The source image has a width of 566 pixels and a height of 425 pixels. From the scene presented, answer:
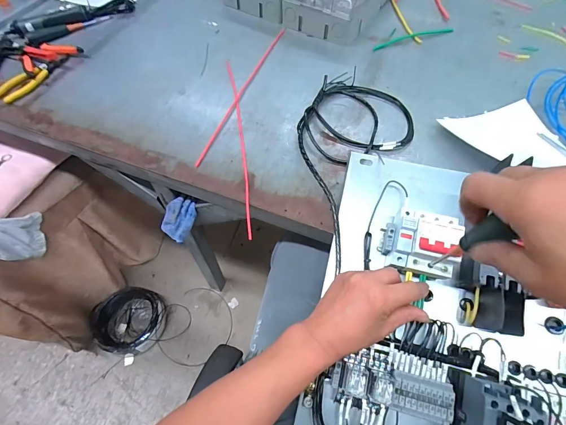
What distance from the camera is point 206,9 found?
0.808m

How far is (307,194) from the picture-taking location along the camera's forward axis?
50.9cm

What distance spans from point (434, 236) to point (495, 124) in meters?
0.350

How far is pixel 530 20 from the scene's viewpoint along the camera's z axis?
789 mm

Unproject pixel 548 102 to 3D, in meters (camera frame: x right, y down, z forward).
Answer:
(0.496, -0.206, 0.598)

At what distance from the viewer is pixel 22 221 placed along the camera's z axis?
0.670 meters

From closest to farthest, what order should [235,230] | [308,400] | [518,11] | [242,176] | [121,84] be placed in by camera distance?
[308,400]
[242,176]
[121,84]
[518,11]
[235,230]

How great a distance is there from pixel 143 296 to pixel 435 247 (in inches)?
34.17

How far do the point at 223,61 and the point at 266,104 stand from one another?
0.582 feet

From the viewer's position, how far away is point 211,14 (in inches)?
31.34

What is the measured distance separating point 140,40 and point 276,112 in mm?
411

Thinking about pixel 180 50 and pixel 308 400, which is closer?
pixel 308 400

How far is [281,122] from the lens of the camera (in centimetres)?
59.5

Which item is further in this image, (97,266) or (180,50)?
(97,266)

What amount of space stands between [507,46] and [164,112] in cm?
76.2

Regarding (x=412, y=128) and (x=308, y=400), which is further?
(x=412, y=128)

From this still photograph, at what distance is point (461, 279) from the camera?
0.423m

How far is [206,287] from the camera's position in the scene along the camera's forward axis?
1045 millimetres

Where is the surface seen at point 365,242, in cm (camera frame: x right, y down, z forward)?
(11.7, 4.3, 45.2)

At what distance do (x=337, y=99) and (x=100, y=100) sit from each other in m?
0.458

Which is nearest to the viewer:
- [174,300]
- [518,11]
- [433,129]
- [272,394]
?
[272,394]

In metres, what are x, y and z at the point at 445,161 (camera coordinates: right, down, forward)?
(0.275, -0.086, 0.541)

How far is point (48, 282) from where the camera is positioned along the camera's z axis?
0.802 metres
